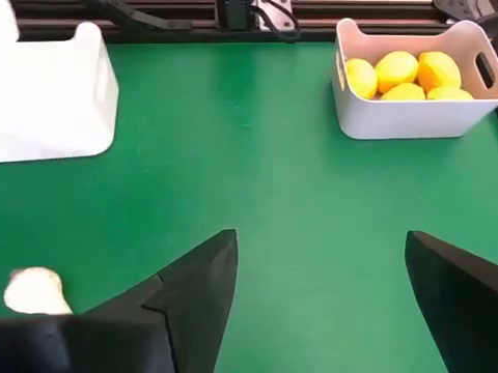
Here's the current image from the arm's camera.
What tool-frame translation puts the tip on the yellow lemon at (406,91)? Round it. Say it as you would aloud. right by fourteen centimetres, up by two centimetres, forward by thirty-five centimetres
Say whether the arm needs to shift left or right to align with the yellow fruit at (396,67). right
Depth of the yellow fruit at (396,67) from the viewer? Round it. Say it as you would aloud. forty-four centimetres
